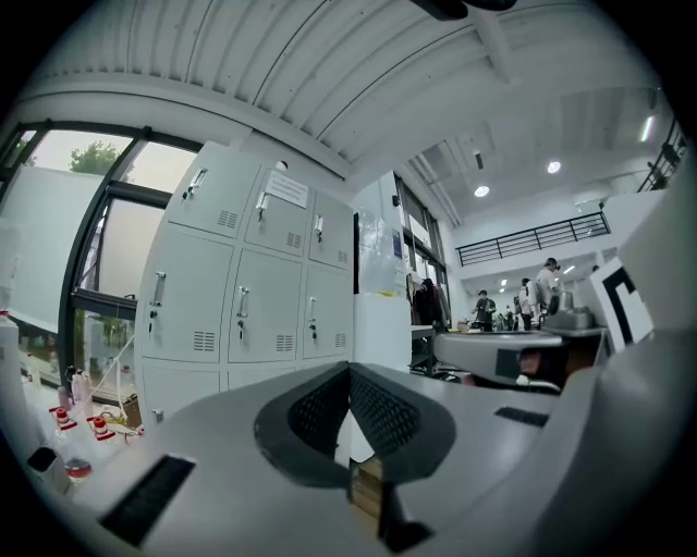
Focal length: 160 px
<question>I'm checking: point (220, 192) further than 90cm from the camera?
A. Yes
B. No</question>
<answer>B</answer>
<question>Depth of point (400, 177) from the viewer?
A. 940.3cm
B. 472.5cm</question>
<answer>B</answer>
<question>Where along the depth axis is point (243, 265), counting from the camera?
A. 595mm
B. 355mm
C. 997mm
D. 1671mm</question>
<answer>A</answer>
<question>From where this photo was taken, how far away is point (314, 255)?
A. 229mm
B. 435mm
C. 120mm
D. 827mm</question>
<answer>D</answer>
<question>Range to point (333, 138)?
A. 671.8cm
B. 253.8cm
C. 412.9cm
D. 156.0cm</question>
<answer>D</answer>
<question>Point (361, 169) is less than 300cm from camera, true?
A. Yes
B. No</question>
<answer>A</answer>
